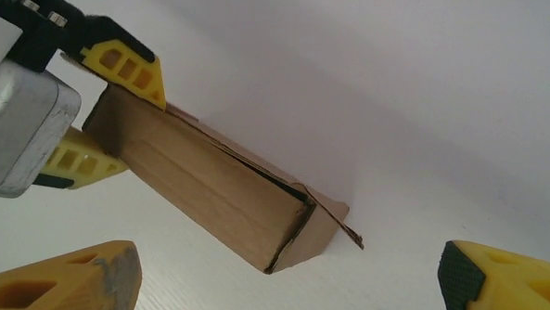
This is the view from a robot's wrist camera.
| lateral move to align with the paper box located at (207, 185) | Left by 0.041 m |
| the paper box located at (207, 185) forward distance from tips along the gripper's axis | 0.083 m |
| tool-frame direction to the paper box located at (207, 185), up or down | Down |
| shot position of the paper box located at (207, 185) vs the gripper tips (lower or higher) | Higher |
